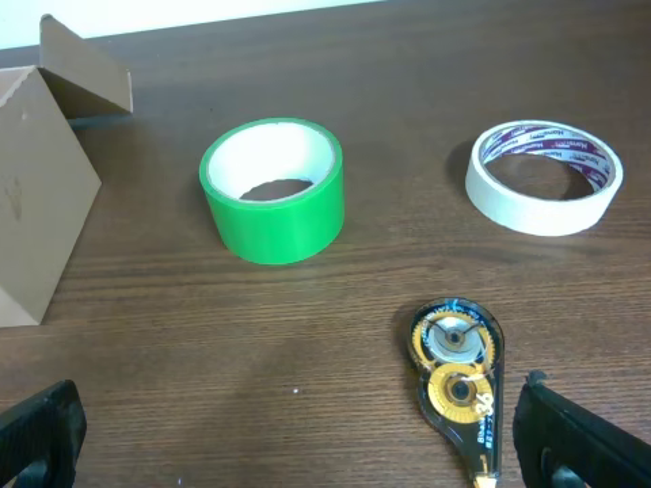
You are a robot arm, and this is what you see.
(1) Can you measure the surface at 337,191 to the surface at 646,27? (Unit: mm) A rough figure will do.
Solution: 409 mm
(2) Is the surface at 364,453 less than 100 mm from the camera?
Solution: no
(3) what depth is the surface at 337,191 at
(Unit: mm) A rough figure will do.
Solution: 268 mm
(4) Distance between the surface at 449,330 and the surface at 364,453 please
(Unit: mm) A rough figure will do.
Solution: 74 mm
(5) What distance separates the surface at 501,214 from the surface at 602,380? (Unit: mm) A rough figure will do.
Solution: 110 mm
